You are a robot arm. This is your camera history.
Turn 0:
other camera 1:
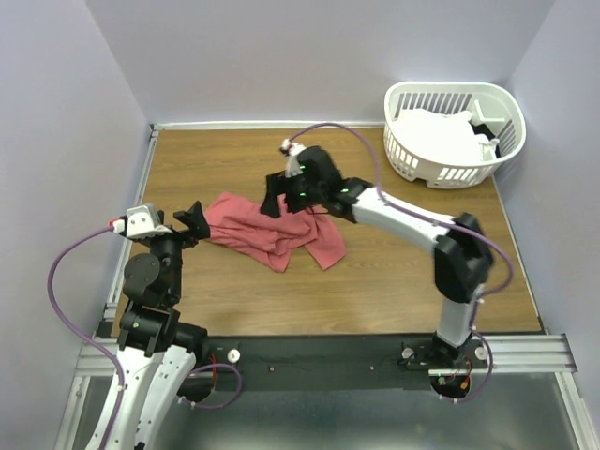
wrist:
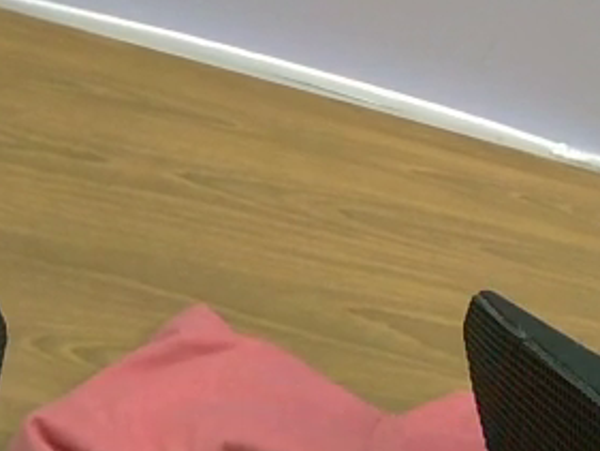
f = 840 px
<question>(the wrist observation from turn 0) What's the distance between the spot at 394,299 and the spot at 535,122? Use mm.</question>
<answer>293 millimetres</answer>
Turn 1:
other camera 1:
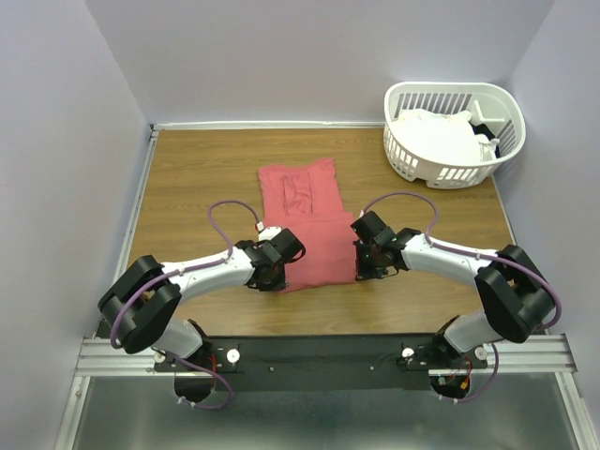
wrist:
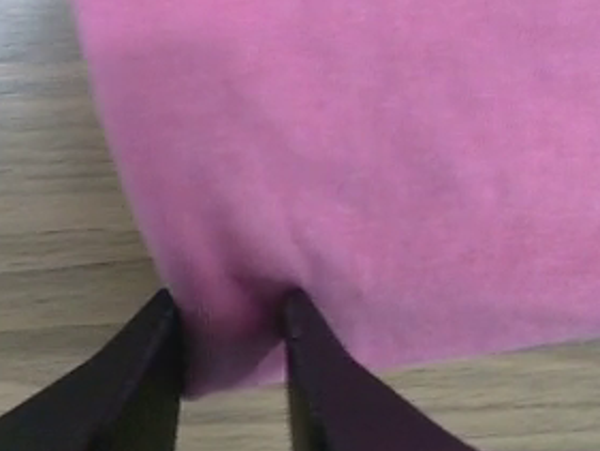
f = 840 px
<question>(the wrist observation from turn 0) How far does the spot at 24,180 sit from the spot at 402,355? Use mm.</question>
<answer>276 millimetres</answer>
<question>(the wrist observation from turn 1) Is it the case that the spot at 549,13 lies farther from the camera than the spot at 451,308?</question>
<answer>nope</answer>
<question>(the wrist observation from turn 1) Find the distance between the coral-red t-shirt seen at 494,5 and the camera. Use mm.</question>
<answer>123 millimetres</answer>
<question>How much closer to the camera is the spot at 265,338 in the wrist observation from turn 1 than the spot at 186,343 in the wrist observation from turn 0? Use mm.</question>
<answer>304 millimetres</answer>
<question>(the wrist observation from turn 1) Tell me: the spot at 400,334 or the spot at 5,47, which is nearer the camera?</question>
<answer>the spot at 5,47</answer>
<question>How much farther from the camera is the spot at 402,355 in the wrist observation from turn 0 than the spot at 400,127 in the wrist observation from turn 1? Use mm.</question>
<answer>417 millimetres</answer>
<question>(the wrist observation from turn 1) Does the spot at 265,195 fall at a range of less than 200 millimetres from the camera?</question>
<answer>yep</answer>
